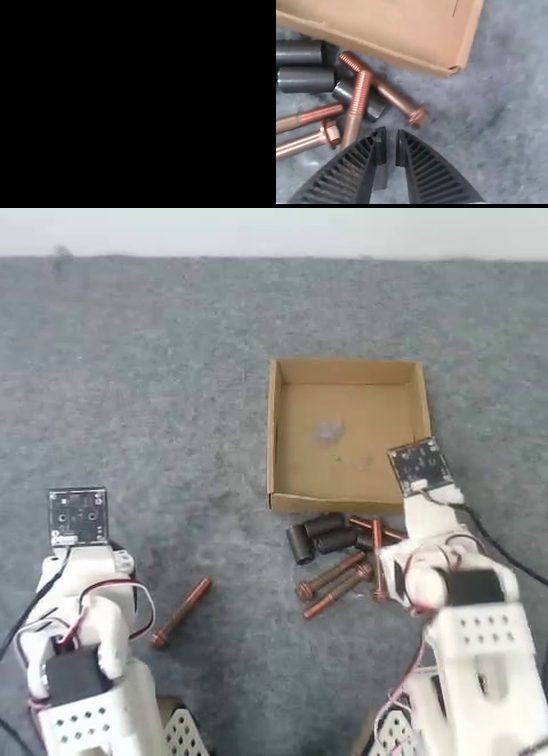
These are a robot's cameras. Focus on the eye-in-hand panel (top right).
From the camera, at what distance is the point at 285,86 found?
0.16 meters

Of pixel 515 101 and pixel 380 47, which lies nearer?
pixel 380 47

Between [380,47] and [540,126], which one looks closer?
[380,47]

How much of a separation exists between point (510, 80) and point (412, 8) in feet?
0.32

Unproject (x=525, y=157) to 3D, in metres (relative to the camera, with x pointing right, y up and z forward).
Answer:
(0.089, -0.044, 0.194)

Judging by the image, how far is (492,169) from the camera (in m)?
0.19

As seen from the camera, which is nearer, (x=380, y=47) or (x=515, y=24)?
(x=380, y=47)

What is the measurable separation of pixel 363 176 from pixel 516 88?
0.15 metres

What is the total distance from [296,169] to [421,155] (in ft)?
0.34

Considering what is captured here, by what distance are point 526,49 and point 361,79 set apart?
139 millimetres

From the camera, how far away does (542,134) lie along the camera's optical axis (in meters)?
0.20

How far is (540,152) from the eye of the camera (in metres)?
0.20

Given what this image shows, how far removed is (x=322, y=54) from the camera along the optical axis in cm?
16.7

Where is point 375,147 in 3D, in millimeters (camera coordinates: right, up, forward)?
(-18, -23, 120)

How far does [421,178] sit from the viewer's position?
0.10 meters

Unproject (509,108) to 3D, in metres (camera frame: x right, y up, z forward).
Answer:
(0.077, -0.005, 0.195)

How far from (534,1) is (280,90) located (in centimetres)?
21.6

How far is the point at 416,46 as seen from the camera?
0.603ft

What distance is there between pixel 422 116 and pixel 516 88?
0.09 m

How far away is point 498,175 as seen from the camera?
18.9cm

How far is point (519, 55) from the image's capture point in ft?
0.65
